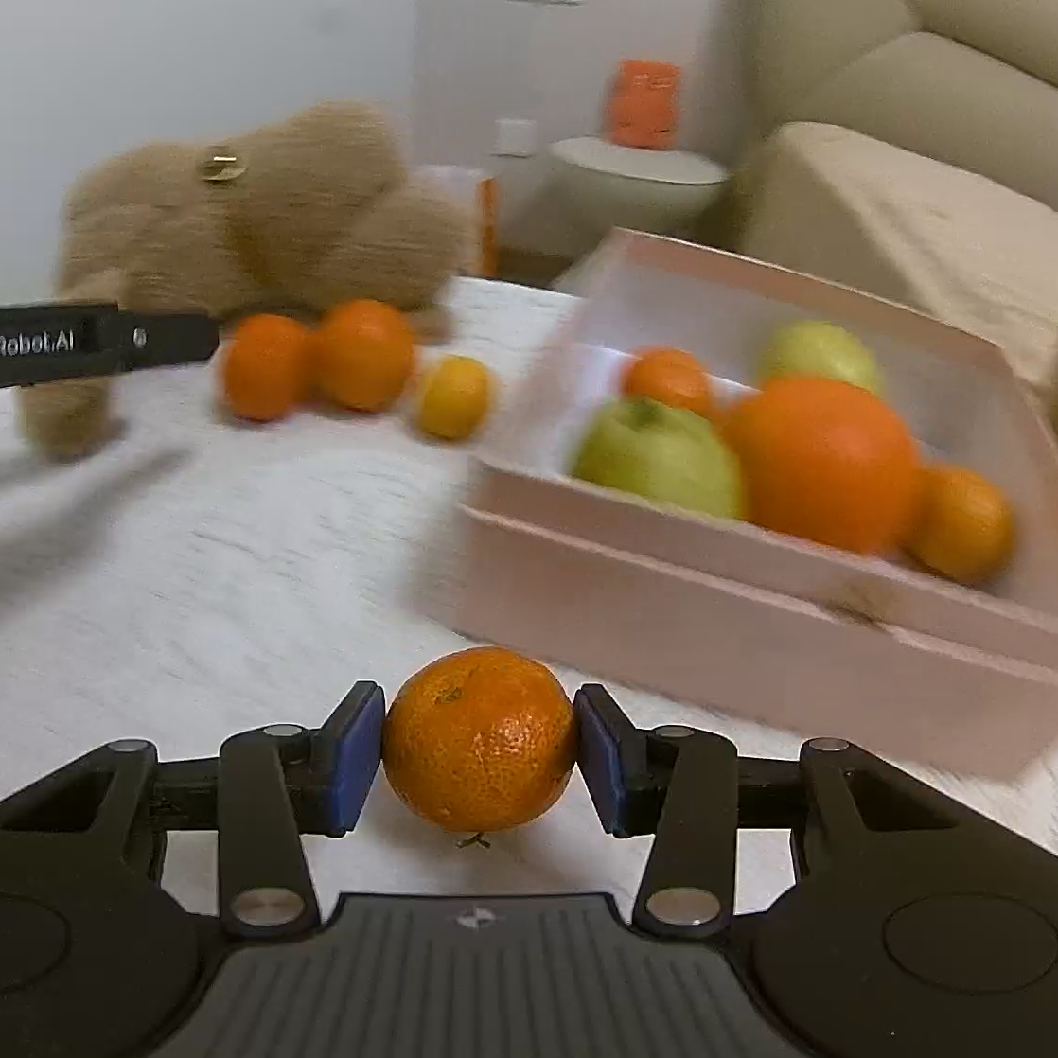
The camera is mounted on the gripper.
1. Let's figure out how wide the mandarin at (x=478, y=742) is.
3 cm
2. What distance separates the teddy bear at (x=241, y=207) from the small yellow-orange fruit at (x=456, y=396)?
14 cm
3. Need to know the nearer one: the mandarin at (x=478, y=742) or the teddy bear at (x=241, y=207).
the mandarin
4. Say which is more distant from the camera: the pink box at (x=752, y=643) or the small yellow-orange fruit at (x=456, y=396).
the small yellow-orange fruit
